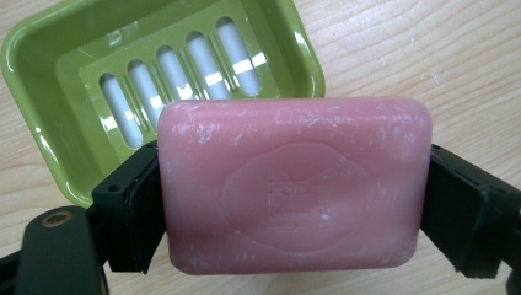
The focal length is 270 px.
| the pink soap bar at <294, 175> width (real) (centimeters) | 5 |
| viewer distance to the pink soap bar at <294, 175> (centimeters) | 7 |
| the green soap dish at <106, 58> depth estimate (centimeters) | 14 |
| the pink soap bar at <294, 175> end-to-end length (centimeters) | 7 |
